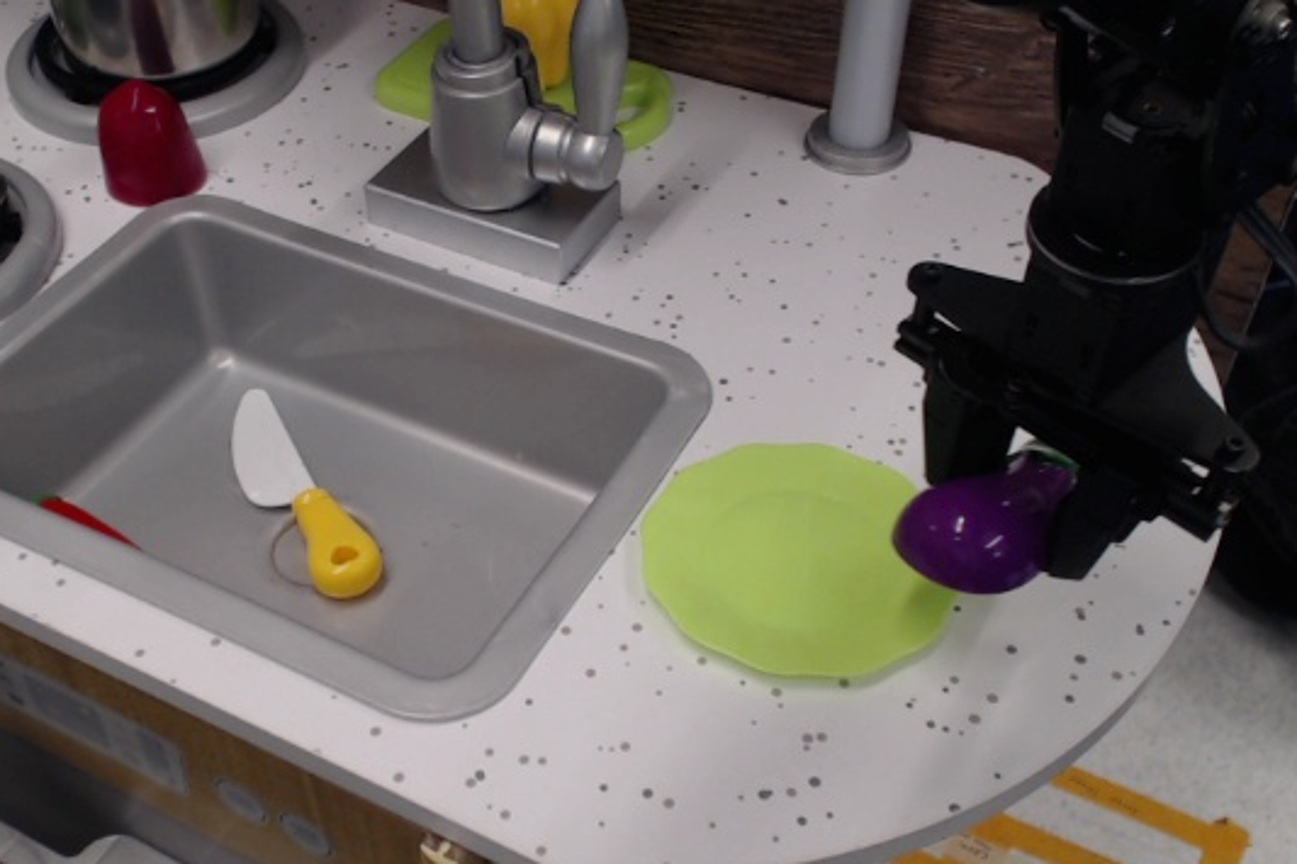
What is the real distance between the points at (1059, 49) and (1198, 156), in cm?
3.9
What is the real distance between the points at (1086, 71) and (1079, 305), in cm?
5.6
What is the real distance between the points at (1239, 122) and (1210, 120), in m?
0.008
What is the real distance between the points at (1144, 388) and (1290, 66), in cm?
9.4
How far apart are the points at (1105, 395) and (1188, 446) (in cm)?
2.4
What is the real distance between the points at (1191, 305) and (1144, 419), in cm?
3.7
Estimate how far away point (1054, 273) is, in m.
0.364
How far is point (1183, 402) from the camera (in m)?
0.376
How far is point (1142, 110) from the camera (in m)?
0.327
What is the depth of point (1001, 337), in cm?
39.5
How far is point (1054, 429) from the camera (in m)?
0.401
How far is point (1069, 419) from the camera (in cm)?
39.9
